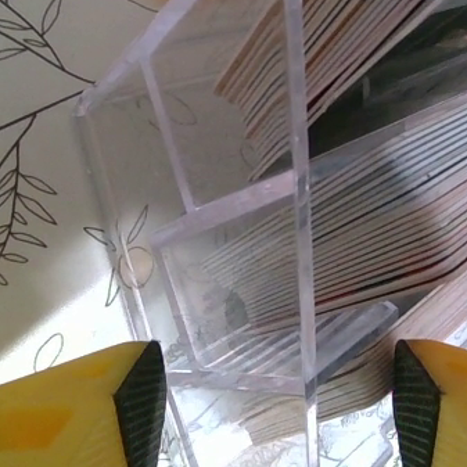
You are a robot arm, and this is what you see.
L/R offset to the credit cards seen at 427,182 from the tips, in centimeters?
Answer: Maybe 2.0 cm right.
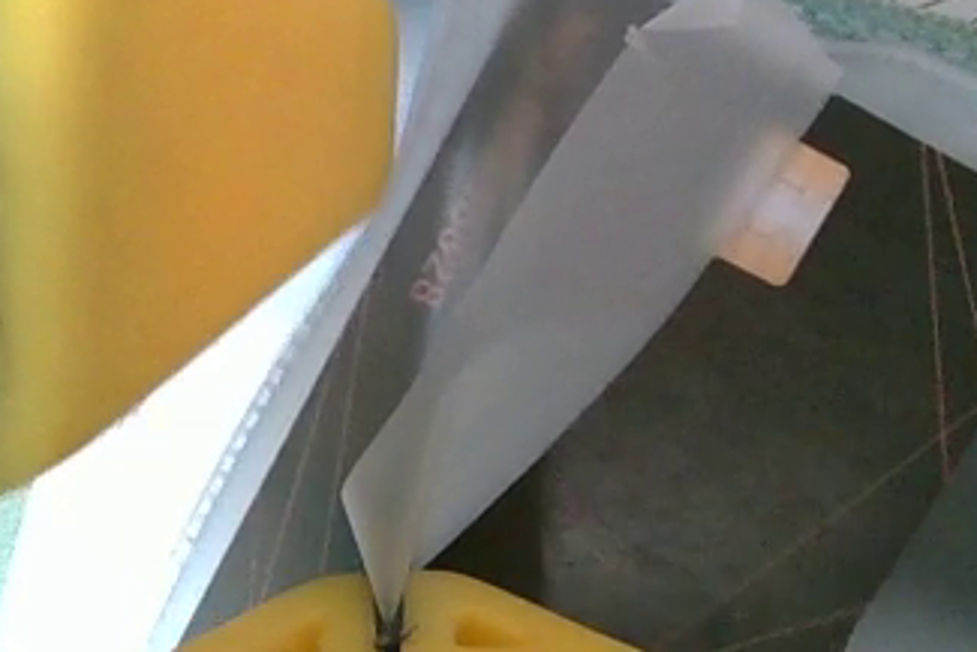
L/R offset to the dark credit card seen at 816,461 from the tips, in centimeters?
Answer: Maybe 4.1 cm right.
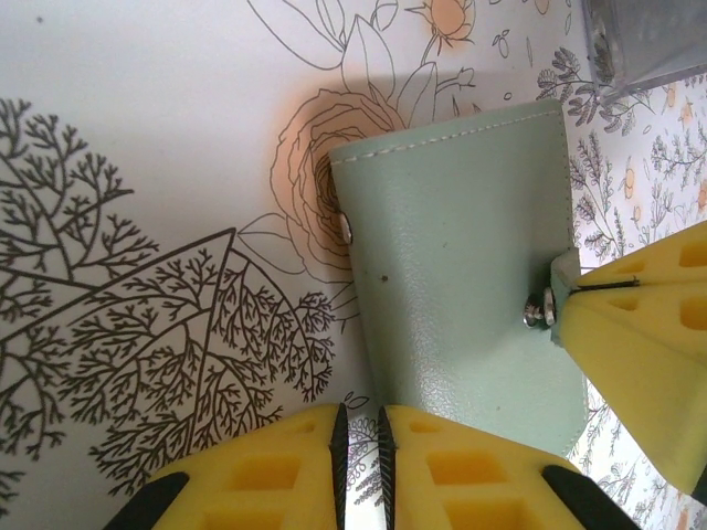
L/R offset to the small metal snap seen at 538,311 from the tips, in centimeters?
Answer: Maybe 4.4 cm right.
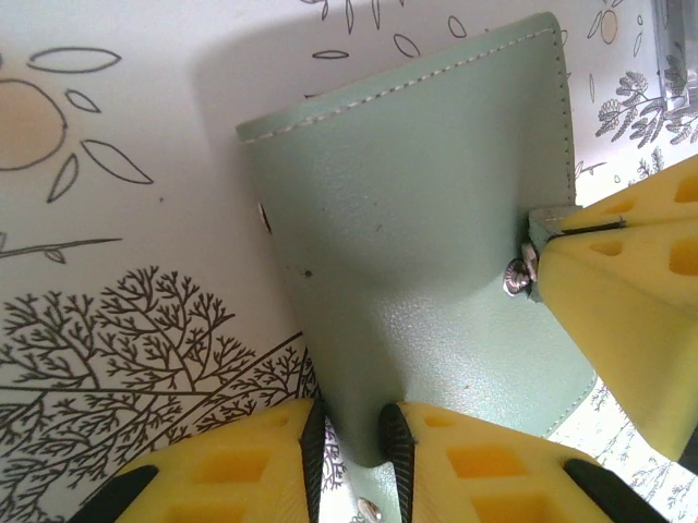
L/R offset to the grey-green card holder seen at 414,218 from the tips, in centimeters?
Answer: Maybe 1.1 cm right.
